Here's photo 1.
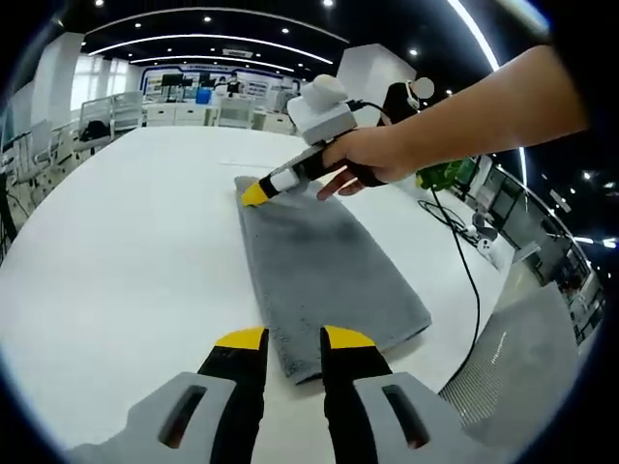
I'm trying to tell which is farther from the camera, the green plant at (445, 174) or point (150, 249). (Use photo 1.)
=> the green plant at (445, 174)
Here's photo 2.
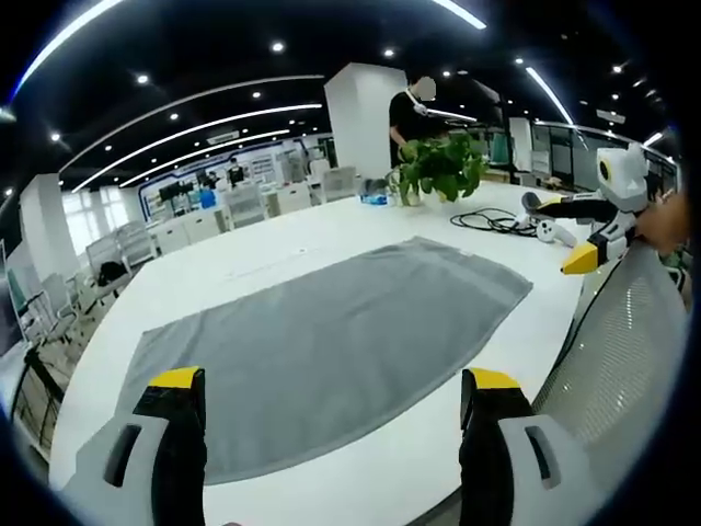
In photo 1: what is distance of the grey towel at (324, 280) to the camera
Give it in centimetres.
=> 21.4 cm
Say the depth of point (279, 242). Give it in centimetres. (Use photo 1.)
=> 24.8 cm
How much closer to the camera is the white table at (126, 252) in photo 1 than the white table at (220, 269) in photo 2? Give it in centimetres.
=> 42.5 cm
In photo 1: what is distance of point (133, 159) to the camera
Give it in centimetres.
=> 37.5 cm
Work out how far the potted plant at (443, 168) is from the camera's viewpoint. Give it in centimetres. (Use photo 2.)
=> 67.6 cm
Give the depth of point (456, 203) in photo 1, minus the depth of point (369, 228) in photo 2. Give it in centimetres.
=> 41.7 cm
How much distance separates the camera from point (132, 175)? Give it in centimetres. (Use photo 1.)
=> 31.5 cm
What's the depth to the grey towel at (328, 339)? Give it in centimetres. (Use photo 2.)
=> 30.5 cm
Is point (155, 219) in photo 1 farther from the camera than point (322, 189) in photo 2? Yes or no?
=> no
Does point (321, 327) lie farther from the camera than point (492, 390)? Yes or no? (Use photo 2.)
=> yes
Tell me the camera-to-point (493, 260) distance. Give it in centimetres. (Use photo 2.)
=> 42.5 cm
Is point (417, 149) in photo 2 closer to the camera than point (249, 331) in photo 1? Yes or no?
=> no
